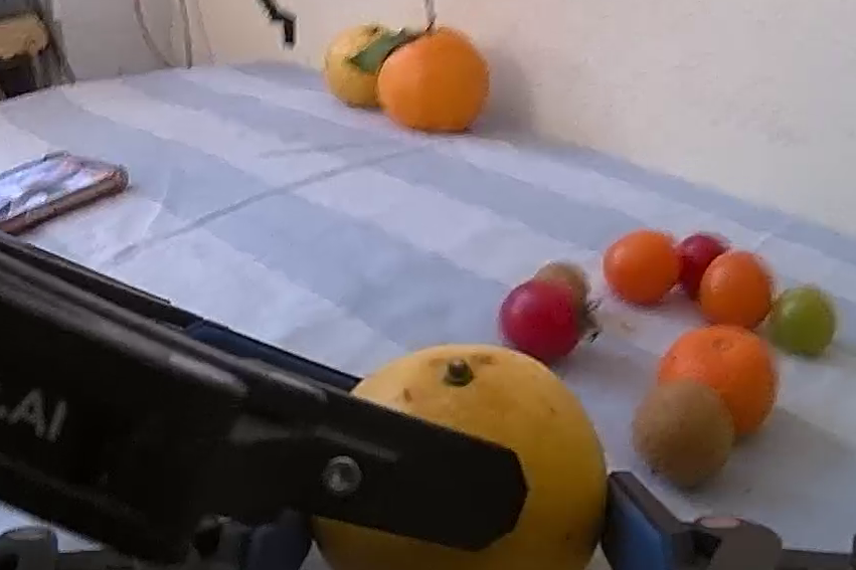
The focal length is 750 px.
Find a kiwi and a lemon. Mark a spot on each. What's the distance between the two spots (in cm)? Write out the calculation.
Kiwi: pixel (684, 434), depth ~ 18.9 cm
Lemon: pixel (352, 59), depth ~ 52.6 cm
Difference across the image ~ 25.9 cm
Depth difference = 52.6 - 18.9 = 33.7 cm
Distance = sqrt(difference across the image**2 + depth difference**2) = sqrt(25.9**2 + 33.7**2) = 42.5 cm
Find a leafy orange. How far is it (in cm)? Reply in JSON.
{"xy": [436, 79], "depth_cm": 49.6}
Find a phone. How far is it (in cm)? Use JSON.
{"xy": [33, 190], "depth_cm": 35.4}
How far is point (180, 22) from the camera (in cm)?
79.4
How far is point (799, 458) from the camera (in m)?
0.21
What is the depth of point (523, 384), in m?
0.12
